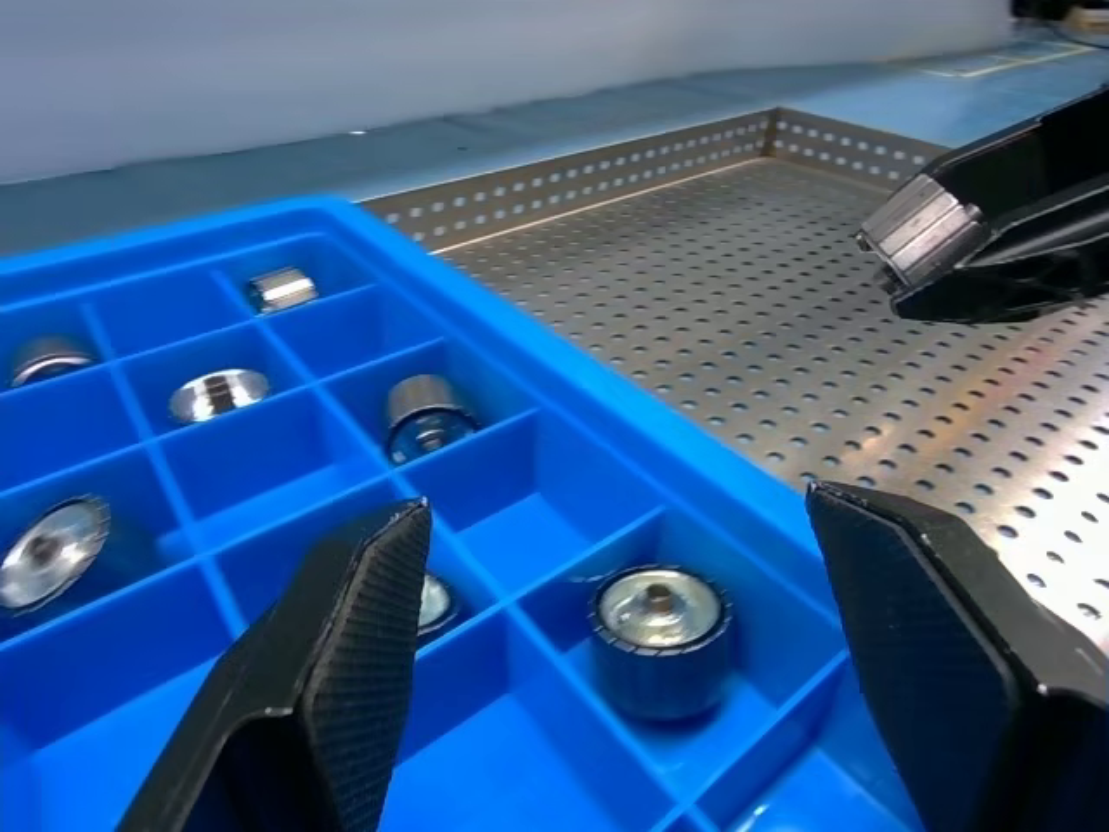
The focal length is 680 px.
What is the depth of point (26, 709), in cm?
15.5
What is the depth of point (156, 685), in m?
0.17
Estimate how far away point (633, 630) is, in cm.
15.8
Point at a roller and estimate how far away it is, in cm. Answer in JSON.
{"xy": [657, 614], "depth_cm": 16.2}
